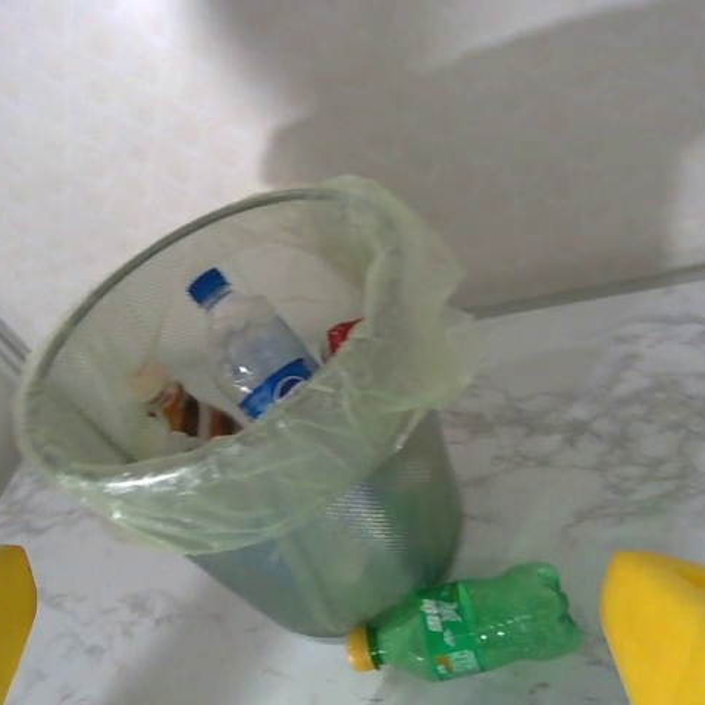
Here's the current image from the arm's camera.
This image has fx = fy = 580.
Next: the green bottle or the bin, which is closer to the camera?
bin
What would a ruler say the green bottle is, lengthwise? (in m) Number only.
0.157
